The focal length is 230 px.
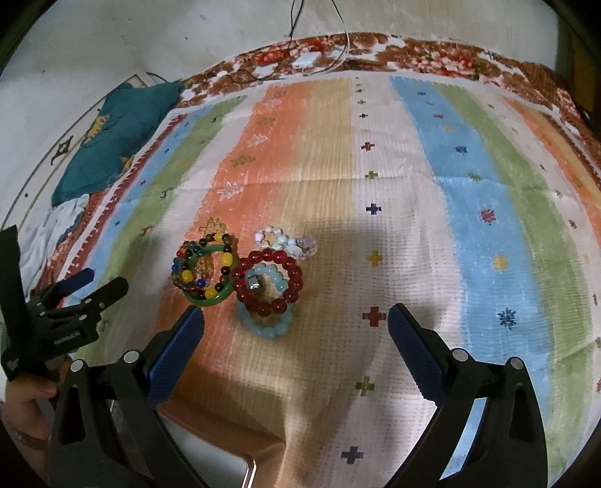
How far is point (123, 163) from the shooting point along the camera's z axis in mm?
485

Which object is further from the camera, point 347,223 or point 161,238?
point 161,238

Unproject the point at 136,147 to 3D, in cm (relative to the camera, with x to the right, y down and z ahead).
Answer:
(-50.8, -30.5, 53.7)

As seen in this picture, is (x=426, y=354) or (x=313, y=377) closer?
(x=426, y=354)

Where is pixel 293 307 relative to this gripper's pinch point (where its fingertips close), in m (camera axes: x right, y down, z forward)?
(-0.007, 0.018, 0.073)

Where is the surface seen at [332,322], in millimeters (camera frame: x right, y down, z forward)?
(28, 64, 186)

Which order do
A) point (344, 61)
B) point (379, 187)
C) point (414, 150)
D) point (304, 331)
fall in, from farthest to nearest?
1. point (344, 61)
2. point (414, 150)
3. point (379, 187)
4. point (304, 331)

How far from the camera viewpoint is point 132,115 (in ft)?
1.866

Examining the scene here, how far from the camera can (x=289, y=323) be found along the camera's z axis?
0.194m

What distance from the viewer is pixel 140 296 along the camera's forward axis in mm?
245

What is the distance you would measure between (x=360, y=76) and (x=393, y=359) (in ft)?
2.046

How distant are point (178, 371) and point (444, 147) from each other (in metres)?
0.379

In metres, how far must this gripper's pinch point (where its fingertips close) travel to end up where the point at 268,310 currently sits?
0.071

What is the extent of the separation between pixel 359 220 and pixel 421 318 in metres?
0.118

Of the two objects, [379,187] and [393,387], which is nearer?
[393,387]

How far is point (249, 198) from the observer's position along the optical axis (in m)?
0.295

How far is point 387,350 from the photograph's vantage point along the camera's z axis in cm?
15.9

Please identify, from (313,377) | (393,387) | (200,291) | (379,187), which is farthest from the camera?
(379,187)

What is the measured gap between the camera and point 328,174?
28.5 centimetres

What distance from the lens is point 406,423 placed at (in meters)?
0.120

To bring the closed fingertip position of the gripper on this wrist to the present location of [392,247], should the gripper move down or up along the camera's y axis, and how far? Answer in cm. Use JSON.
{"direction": "up", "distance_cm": 3.5}

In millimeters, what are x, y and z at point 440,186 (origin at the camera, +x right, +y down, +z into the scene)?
(167, -71, 232)

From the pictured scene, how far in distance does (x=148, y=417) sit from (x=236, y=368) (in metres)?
0.155

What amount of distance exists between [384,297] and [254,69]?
86.2 cm

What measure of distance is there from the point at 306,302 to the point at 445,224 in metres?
0.163

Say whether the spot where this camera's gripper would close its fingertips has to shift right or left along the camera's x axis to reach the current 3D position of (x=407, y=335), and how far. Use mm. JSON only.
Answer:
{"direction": "right", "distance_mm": 47}

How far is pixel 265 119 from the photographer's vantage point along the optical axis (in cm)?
41.9
